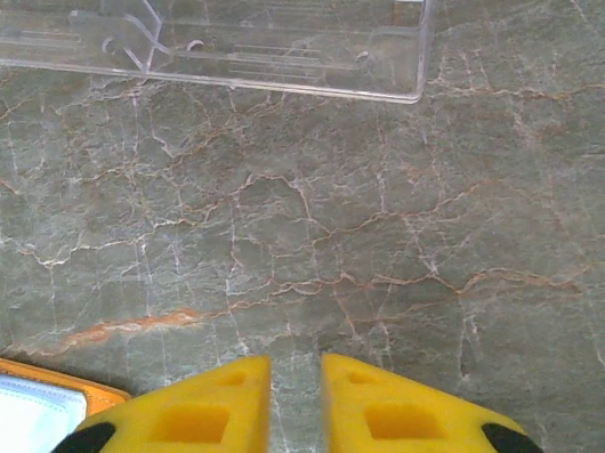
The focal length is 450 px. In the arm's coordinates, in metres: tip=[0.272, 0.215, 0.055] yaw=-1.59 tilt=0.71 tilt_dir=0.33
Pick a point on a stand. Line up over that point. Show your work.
Stand: pixel (212, 7)
Going straight down, the gripper lands at: (335, 354)
Error right in the picture: about -0.042 m
Error up in the picture: about 0.121 m
Picture right, in the arm's axes = (cos(yaw), sin(yaw)) = (cos(-1.59), sin(-1.59)) = (-0.019, -1.000)
Picture up, in the arm's axes = (-sin(yaw), cos(yaw)) = (1.000, -0.019)
Move = error right * picture right + error up * picture up = -0.042 * (-0.019, -1.000) + 0.121 * (1.000, -0.019) = (0.122, 0.040) m
New position = tip + move = (0.272, 0.215) + (0.122, 0.040) = (0.394, 0.255) m
Length of the move = sqrt(0.122^2 + 0.040^2) = 0.128 m
Lined up before moving (within 0.02 m)? 0.128 >= 0.02, so no
